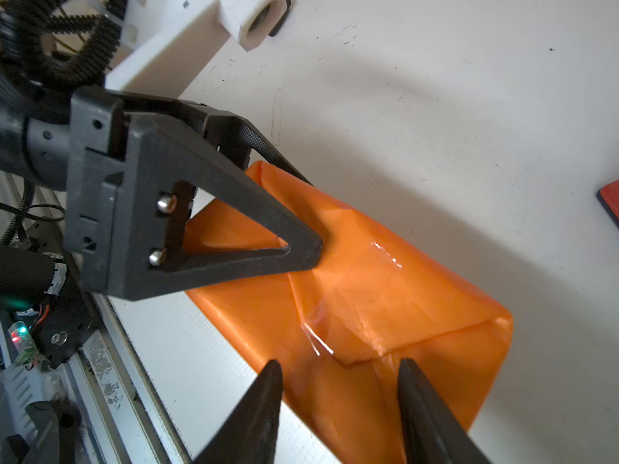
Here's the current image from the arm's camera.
Range to the spot at pixel [448, 125]?
A: 49.8cm
B: 26.3cm

B

Can you see whether the spot at pixel [114, 128] or the spot at pixel [584, 21] is farther from the camera?
A: the spot at pixel [114, 128]
B: the spot at pixel [584, 21]

B

Between the spot at pixel [419, 195] and the spot at pixel [584, 21], what's the distance?
A: 15.1cm
B: 8.5cm
C: 27.0cm

C

